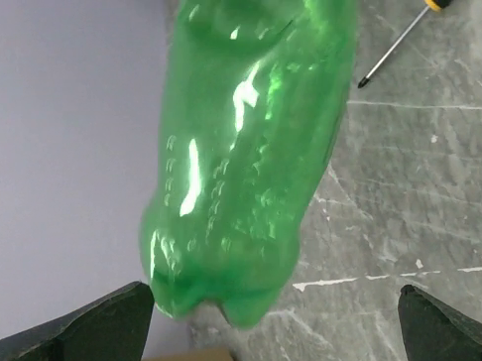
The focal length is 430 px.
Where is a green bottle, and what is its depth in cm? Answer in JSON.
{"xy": [262, 52], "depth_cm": 13.1}
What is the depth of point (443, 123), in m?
0.369
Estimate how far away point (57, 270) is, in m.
0.611
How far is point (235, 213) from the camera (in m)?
0.144
